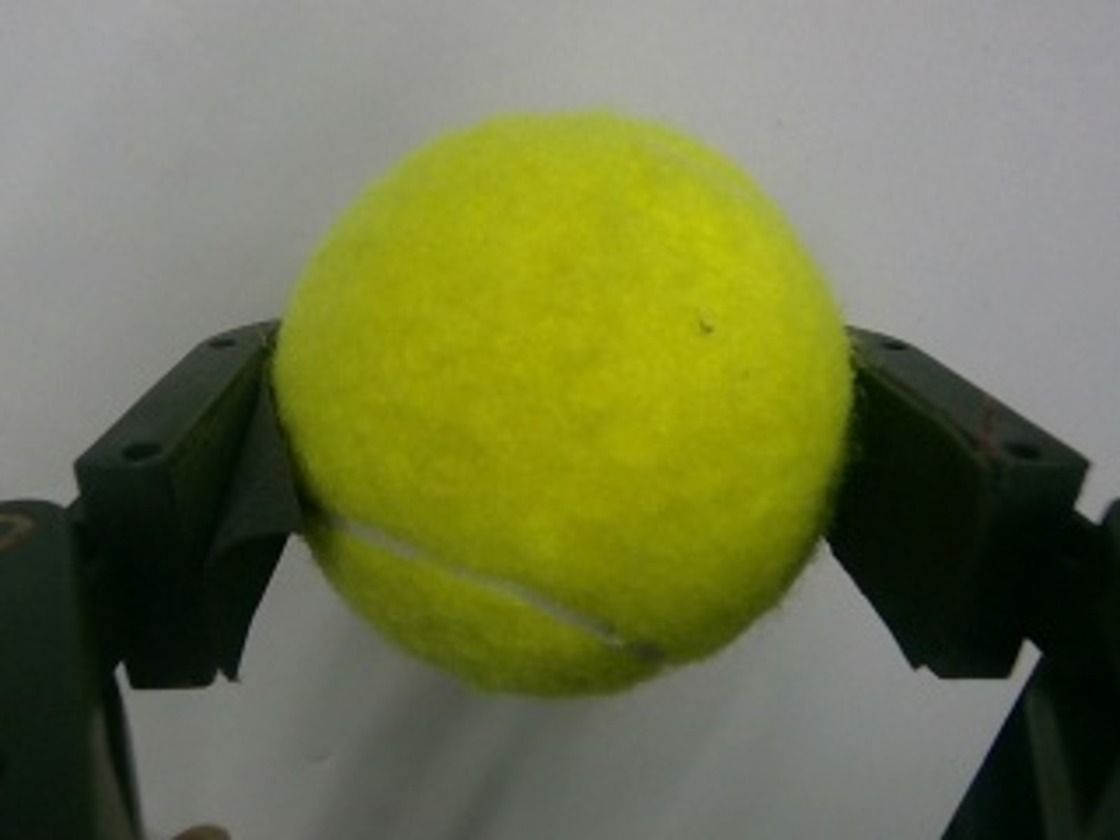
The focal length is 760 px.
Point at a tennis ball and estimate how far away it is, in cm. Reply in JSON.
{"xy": [565, 351], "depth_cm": 7.0}
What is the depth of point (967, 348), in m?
0.148
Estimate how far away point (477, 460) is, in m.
0.071
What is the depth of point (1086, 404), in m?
0.150
